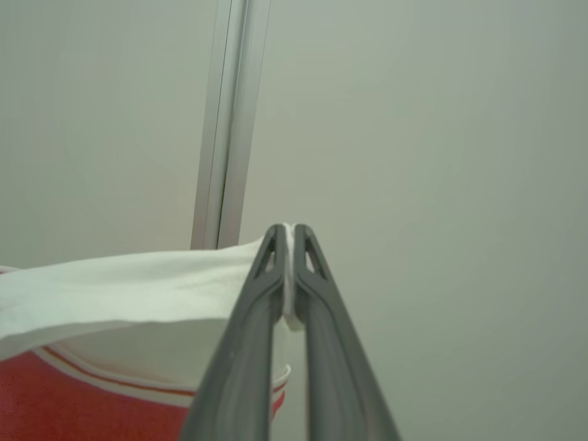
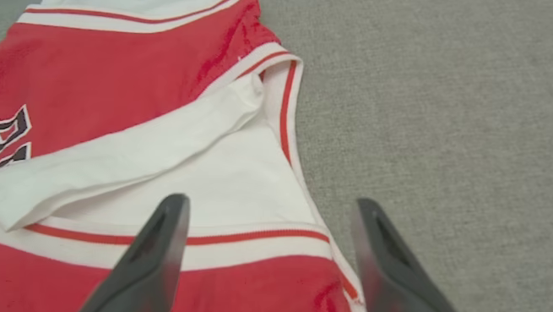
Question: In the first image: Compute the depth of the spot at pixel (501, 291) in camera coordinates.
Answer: 428 mm.

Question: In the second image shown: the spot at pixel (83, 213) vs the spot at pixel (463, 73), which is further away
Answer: The spot at pixel (463, 73).

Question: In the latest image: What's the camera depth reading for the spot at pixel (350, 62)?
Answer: 235 mm.

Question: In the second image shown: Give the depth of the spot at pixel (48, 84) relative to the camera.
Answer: 231 mm.

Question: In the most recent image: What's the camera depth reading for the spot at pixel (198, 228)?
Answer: 168 mm.

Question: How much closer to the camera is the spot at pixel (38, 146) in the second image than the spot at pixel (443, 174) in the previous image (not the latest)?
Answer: 202 mm.

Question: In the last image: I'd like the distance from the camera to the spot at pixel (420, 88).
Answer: 220 mm.

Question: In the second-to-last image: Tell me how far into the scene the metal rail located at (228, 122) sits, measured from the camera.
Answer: 420 mm.

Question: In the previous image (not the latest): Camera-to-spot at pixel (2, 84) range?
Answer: 426 mm.

